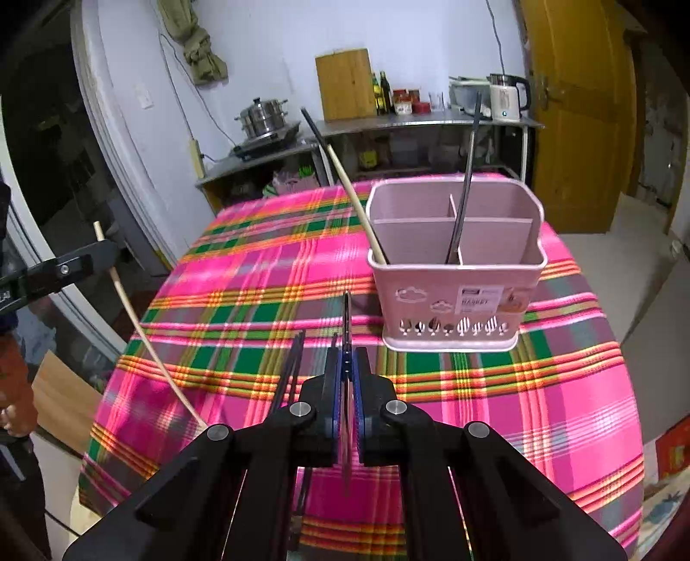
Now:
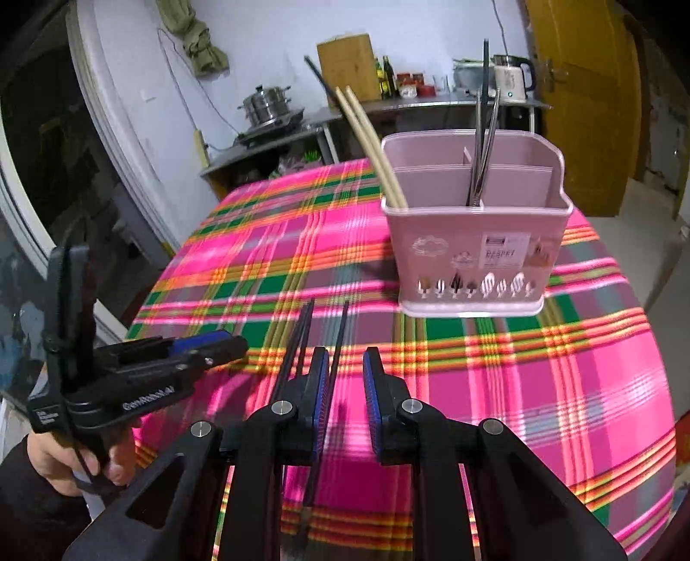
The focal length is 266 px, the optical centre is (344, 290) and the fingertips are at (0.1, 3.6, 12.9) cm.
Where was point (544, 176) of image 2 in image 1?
[524, 227]
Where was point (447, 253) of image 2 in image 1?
[427, 301]
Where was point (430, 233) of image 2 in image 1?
[411, 285]
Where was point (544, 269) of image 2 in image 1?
[518, 313]
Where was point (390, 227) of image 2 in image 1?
[376, 275]
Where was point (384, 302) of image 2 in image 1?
[370, 337]
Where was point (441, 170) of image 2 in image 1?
[426, 222]
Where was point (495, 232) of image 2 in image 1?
[470, 285]
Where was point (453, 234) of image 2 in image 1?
[432, 286]
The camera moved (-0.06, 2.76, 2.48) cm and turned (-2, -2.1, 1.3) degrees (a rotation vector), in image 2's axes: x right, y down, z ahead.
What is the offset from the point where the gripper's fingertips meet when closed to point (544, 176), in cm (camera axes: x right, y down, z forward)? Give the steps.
Same point in image 1: (524, 227)
Lens distortion: too large to triangulate
Depth ~ 15.5 cm
Right of the camera ~ 16.3 cm
Down from the camera ~ -9.3 cm
Offset = (right, down, depth) - fingertips = (16.3, -9.3, 15.5) - (0.1, 3.6, 12.9) = (16.2, -12.9, 2.6) cm
Would the fingertips close on that exact spot? no
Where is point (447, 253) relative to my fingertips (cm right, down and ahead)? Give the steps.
Same point in image 1: (427, 301)
Lens distortion: small
Without the rotation = (427, 301) rotated by (2, 2.1, -1.3) degrees = (438, 290)
Parallax in y = 290 - 253 = 37 px
Pixels from centre = 290 - 290 = 0 px
Depth = (focal length * move down - pixels from centre * move ahead) / parallax = (266 * 2.76 - 0 * 2.48) / 37 = (734.16 - 0) / 37 = 734.16 / 37 = 19.8 cm
Right of the camera ~ 8.2 cm
Down from the camera ~ -2.9 cm
Offset = (right, down, depth) - fingertips = (8.2, -2.9, 19.8) - (0.1, 3.6, 12.9) = (8.1, -6.5, 6.9) cm
Would the fingertips close on that exact spot? no
